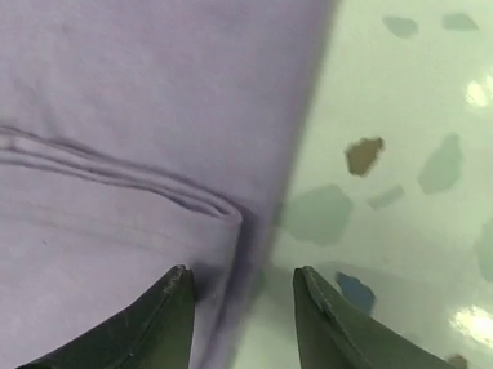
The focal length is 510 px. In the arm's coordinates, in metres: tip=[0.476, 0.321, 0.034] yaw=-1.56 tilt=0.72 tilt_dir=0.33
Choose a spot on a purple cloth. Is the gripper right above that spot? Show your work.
Purple cloth: at (97, 66)
Spot straight below the gripper: (253, 265)
Gap right in the image ≈ -0.047 m
Gap up in the image ≈ 0.063 m
Image right, in the arm's axes = (cos(yaw), sin(yaw)) = (cos(-1.56), sin(-1.56)) = (0.011, -1.000)
Image up, in the arm's axes = (-sin(yaw), cos(yaw)) = (1.000, 0.011)
Move = gap right * image right + gap up * image up = -0.047 * (0.011, -1.000) + 0.063 * (1.000, 0.011) = (0.062, 0.048) m
Target = tip + move = (0.476, 0.321) + (0.062, 0.048) = (0.538, 0.369) m
Length of the move = sqrt(0.062^2 + 0.048^2) = 0.078 m
Lined up (within 0.02 m)? 0.078 >= 0.02, so no
